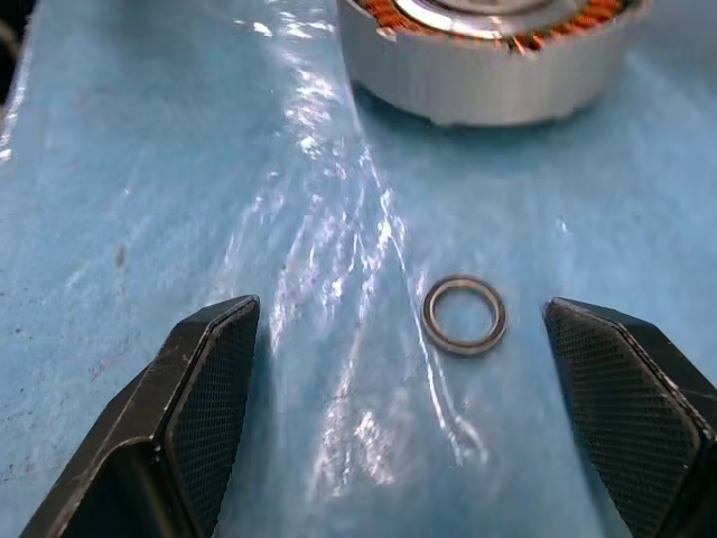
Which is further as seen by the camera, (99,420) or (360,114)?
(360,114)

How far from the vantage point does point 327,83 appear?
6.17 inches

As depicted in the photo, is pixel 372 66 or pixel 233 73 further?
pixel 233 73

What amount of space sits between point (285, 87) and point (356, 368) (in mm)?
106

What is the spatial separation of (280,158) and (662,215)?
11.0cm

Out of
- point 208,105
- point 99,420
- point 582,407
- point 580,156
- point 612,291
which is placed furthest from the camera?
point 208,105

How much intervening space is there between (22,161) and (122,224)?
0.169ft

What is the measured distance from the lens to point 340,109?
0.490ft

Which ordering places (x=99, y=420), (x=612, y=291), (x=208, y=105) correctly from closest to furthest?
(x=99, y=420), (x=612, y=291), (x=208, y=105)

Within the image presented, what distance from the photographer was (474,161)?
0.133 meters

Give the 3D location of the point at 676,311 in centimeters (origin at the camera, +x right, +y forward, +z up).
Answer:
(7.7, 10.5, -0.9)

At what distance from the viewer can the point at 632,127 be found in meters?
0.136

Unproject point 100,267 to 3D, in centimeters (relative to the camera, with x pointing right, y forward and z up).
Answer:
(-7.0, 12.2, 0.1)

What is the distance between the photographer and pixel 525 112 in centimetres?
12.1

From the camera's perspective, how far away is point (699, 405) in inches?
2.39

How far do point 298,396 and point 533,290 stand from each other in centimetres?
6.3

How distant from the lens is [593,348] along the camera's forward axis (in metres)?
0.082

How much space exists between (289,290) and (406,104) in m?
0.063

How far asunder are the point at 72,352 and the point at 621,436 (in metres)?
0.120

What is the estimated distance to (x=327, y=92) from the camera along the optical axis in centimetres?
15.4

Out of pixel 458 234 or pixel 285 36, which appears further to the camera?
pixel 285 36

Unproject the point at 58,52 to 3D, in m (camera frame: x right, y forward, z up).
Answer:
(-0.121, 0.180, 0.090)

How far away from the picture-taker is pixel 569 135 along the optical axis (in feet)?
0.444
